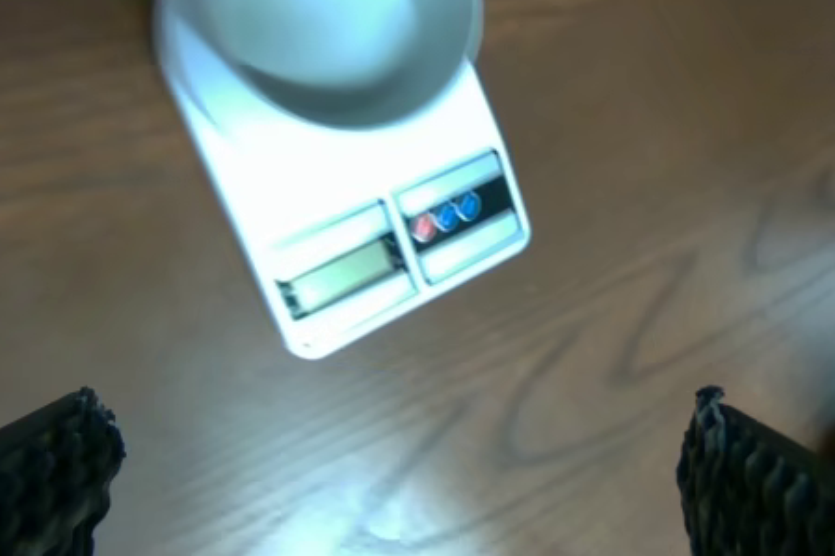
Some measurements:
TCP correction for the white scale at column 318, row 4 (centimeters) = left: 4 / up: 4
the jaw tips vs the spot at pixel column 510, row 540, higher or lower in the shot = higher
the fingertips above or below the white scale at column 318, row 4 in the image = below
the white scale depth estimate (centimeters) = 29
